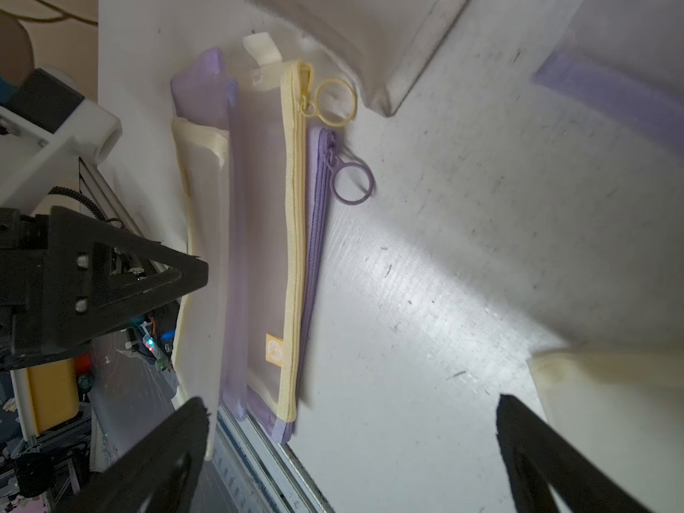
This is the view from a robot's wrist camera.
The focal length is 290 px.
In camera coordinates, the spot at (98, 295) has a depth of 0.174 meters.
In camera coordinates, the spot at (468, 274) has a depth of 0.139 meters.
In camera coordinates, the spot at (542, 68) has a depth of 0.111 meters.
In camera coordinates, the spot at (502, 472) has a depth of 0.142 meters.
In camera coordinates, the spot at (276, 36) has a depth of 0.195 meters.
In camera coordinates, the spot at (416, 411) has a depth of 0.165 meters.
